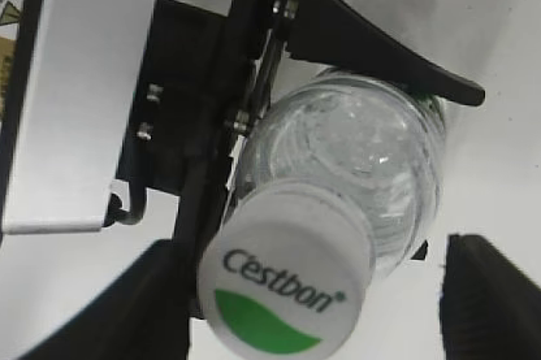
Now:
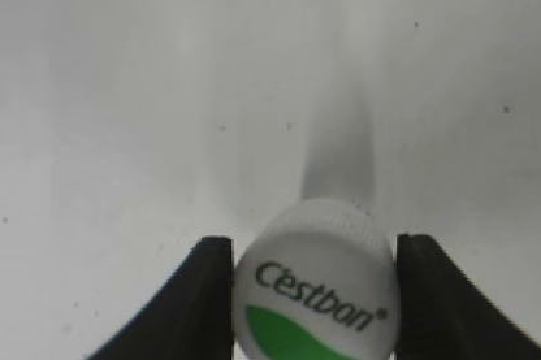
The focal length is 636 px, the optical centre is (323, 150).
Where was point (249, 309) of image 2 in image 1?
moved
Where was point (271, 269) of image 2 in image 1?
moved
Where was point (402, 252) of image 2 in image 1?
on the gripper
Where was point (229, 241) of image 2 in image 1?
on the gripper
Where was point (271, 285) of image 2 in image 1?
moved
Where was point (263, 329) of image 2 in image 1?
moved
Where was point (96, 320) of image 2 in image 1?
out of view
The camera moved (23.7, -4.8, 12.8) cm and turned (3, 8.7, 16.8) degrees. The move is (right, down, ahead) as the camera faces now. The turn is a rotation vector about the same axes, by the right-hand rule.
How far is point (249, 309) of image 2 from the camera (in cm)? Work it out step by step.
In image 1: it moved, so can't triangulate
Depth ≈ 10.6 cm
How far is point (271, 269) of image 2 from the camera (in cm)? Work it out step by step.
In image 1: it moved, so can't triangulate
Depth ≈ 10.5 cm
